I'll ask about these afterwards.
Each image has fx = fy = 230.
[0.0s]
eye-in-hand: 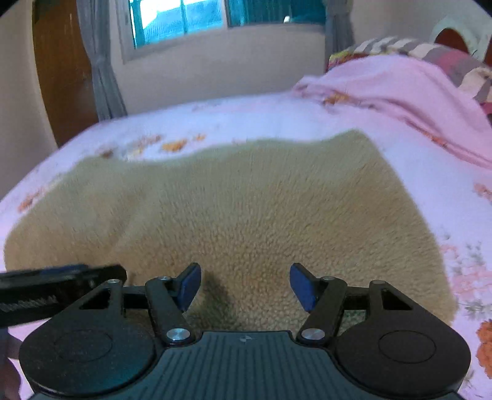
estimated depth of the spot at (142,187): 25.2 centimeters
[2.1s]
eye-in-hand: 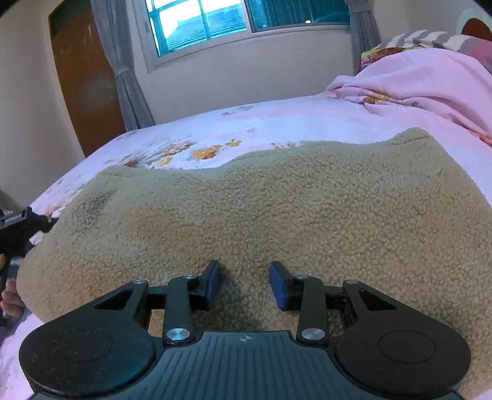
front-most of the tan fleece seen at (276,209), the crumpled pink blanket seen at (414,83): The tan fleece
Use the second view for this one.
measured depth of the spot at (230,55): 133.2 centimeters
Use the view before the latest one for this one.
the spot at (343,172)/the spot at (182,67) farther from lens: The spot at (182,67)
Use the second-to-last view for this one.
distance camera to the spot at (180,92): 150.3 centimeters
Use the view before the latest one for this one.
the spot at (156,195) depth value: 23.7 centimeters
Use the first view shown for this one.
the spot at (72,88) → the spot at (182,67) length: 110.3 centimeters
